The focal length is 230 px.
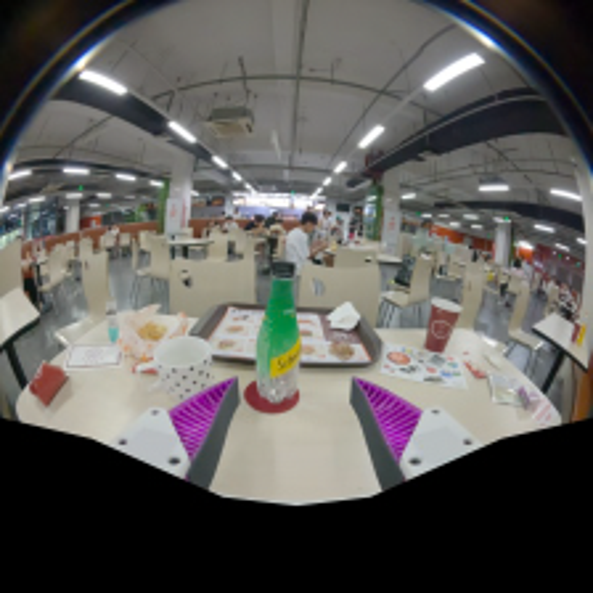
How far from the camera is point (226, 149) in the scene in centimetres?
525.5

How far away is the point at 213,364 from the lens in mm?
414

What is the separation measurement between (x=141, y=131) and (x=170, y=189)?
7.525ft

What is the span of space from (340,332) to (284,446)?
36.5cm

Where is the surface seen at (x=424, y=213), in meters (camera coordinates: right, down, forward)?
(4.472, -2.894, 6.894)

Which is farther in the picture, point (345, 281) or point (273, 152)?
point (273, 152)

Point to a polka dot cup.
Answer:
[178, 366]

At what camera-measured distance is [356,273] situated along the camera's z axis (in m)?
0.900

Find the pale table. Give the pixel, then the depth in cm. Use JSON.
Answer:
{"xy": [297, 446], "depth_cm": 25.4}

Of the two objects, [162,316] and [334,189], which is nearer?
[162,316]

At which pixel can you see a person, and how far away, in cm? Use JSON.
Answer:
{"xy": [297, 247], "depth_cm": 252.5}

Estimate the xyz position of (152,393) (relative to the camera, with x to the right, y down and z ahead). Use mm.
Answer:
(-242, 163, 301)

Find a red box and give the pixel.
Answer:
(46, 385)

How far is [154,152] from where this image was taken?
4.404m

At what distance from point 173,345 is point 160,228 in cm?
702.2

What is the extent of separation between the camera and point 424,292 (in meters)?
2.033

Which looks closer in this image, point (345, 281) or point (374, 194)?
point (345, 281)

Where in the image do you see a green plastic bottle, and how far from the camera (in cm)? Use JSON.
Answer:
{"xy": [279, 332], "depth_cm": 27.4}

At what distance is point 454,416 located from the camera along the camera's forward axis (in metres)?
0.283

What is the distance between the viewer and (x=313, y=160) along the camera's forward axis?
6.154 metres

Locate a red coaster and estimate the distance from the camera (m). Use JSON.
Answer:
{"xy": [271, 406], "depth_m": 0.320}

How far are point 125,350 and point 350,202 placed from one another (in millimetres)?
7900

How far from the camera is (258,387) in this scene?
32.9 cm
